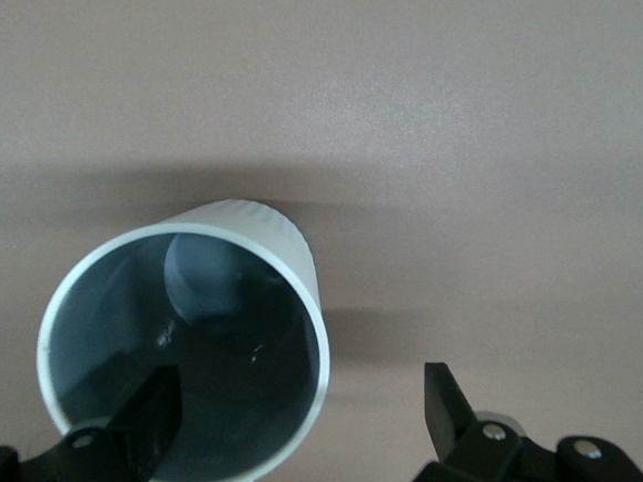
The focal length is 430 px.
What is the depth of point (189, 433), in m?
0.152
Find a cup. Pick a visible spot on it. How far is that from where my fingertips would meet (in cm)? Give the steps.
Where the fingertips would meet: pixel (302, 373), depth ≈ 16.4 cm
Cup: pixel (206, 292), depth ≈ 21.3 cm
Ahead = object depth − fingertip depth = 21.3 − 16.4 = 4.9 cm
Right of the fingertips ≈ -5.1 cm
Down from the fingertips ≈ -2.2 cm
Straight-line distance = √(ahead² + right² + down²) = √(4.9² + (-5.1)² + (-2.2)²) = 7.4 cm
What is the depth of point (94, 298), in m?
0.146
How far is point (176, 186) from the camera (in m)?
0.206
